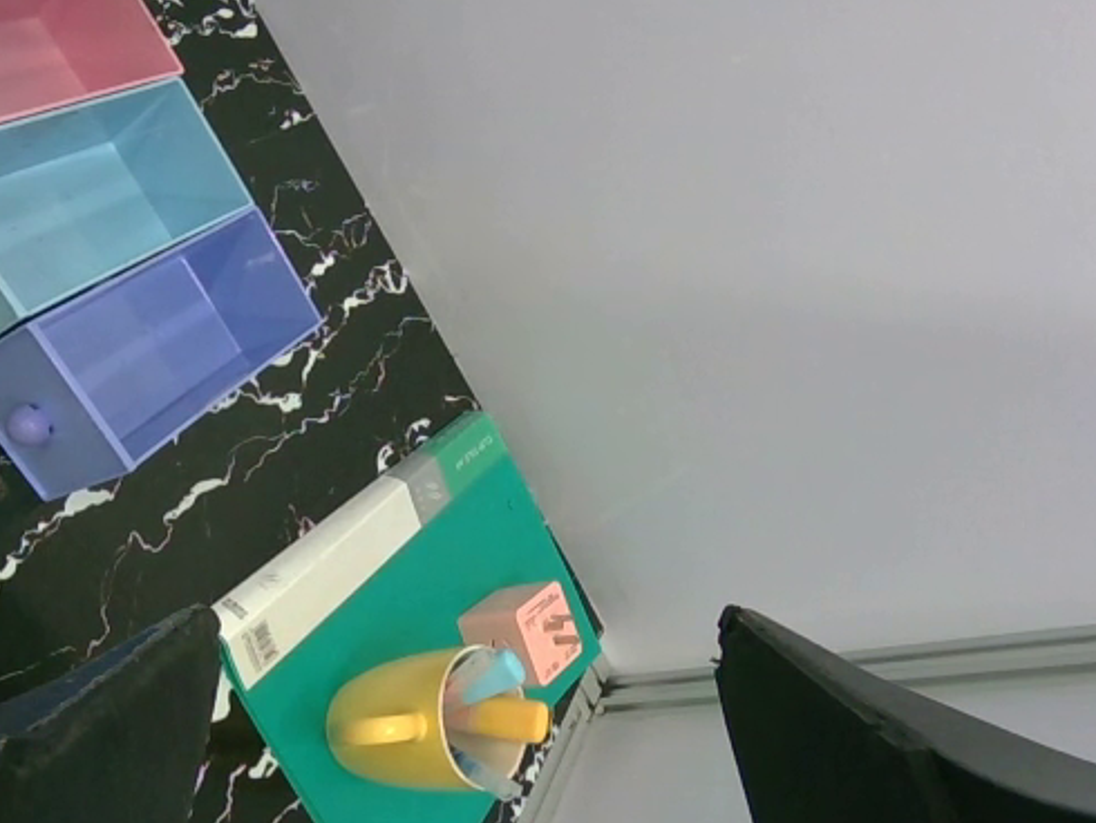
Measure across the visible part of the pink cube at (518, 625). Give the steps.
Real span ≈ 7.5 cm
Opposite edges: (501, 591), (547, 683)
Span in the image = sqrt((547 - 501)^2 + (683 - 591)^2) = 103 px
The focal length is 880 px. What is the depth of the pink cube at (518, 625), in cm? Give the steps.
Distance from the camera = focal length * real span / span in the image = 880 * 7.5 / 103 = 64.1 cm
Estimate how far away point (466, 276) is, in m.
0.679
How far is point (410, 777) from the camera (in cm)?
49.1
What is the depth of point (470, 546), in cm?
66.8
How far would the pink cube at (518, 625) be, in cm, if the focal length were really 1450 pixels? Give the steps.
Distance from the camera = focal length * real span / span in the image = 1450 * 7.5 / 103 = 105.6 cm
